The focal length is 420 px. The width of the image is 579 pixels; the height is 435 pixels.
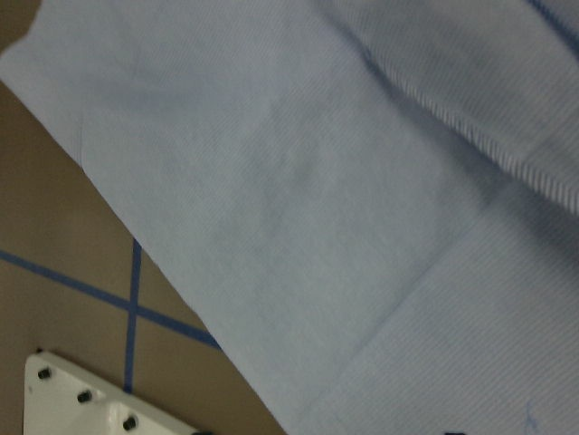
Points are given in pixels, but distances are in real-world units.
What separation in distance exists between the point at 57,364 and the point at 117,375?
3.12 inches

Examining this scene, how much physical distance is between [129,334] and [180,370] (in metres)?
0.066

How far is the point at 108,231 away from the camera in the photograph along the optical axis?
0.382m

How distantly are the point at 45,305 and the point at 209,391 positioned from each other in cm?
22.7

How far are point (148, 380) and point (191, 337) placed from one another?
7.3cm

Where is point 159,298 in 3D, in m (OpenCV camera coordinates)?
(-0.112, 0.071, 0.358)

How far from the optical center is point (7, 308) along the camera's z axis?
0.476 metres

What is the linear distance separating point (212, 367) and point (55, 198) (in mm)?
240

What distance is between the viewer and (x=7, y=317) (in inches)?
18.73

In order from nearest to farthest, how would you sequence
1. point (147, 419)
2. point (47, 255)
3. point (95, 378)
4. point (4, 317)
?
point (147, 419) < point (95, 378) < point (47, 255) < point (4, 317)

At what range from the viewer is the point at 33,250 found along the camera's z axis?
17.74 inches

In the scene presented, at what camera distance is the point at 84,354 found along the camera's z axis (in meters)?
0.416

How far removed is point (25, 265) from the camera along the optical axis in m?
0.458

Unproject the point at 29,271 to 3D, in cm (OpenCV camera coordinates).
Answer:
(-28.5, 6.0, 45.5)

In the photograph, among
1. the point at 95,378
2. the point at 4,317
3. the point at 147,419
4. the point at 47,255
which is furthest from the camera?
the point at 4,317

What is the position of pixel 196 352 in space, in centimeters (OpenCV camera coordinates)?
(-7.6, 11.1, 34.1)

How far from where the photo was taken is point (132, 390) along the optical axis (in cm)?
38.5

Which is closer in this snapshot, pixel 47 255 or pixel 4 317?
pixel 47 255

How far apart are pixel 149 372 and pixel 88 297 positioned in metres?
0.101

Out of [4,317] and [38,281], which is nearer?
[38,281]

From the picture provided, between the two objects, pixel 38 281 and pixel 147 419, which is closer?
pixel 147 419

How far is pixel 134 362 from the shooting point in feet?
1.254

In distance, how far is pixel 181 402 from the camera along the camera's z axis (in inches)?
13.96
